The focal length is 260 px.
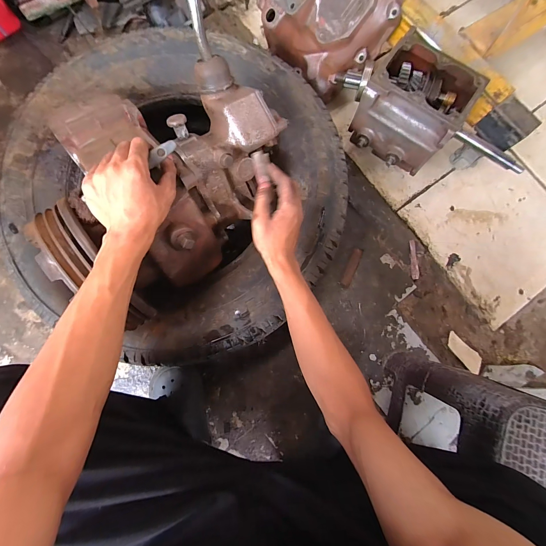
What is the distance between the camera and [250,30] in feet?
2.569

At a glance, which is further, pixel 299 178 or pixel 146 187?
pixel 299 178

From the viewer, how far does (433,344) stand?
0.661m

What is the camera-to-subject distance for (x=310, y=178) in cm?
51.7

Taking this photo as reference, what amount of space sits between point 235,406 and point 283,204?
498 mm

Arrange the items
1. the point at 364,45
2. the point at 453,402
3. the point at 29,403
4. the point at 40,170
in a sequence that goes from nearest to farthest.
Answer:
the point at 29,403 < the point at 453,402 < the point at 40,170 < the point at 364,45

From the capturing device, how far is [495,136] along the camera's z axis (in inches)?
24.74

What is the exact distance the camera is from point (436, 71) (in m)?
0.556

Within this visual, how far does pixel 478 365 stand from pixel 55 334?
2.755ft

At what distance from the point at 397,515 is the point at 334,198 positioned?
45.7 centimetres

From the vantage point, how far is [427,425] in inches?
25.16

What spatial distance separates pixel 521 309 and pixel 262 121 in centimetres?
79.9

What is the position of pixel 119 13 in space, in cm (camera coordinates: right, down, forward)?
(-43.8, -74.2, 74.6)

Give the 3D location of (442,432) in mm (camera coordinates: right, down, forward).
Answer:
(403, 378, 620)

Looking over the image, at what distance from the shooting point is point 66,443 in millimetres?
227

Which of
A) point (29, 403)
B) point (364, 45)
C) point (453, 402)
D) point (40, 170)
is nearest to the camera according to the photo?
point (29, 403)

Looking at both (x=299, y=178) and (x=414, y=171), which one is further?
(x=414, y=171)

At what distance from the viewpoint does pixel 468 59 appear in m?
0.615

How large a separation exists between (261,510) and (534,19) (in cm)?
116.4

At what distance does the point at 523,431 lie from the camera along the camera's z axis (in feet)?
1.150

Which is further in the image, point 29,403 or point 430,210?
point 430,210

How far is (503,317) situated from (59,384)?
2.959 ft

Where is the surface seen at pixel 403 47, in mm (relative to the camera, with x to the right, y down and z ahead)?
(276, -477, 552)
